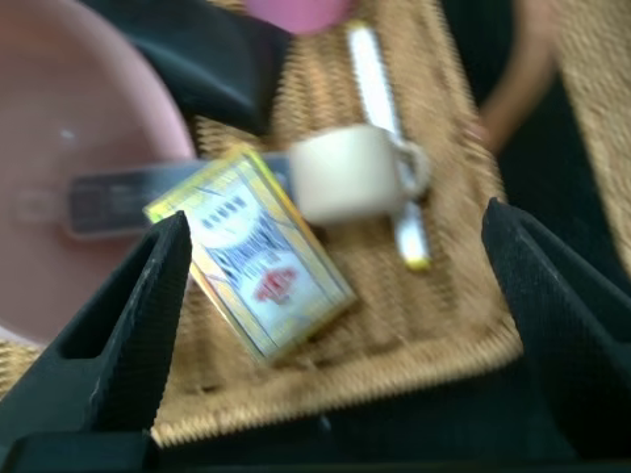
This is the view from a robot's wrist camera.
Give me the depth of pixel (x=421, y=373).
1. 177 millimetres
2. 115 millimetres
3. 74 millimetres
1
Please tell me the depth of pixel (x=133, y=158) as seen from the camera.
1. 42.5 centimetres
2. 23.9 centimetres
2
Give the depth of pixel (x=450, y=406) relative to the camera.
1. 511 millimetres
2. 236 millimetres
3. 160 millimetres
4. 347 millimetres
2
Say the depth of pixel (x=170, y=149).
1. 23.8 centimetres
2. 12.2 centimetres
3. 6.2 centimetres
1
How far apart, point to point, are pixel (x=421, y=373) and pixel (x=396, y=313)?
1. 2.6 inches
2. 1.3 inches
1
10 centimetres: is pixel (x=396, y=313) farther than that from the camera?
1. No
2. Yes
2
